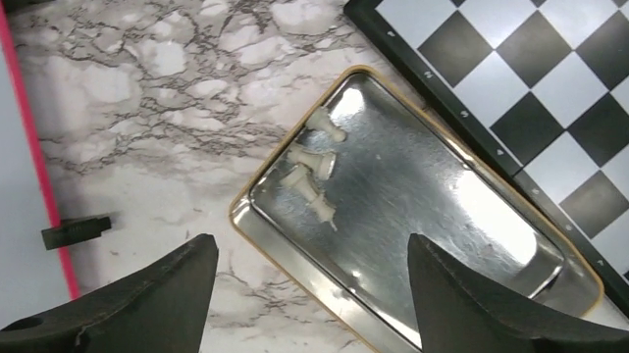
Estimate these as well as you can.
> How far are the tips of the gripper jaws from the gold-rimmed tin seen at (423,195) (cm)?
14.3
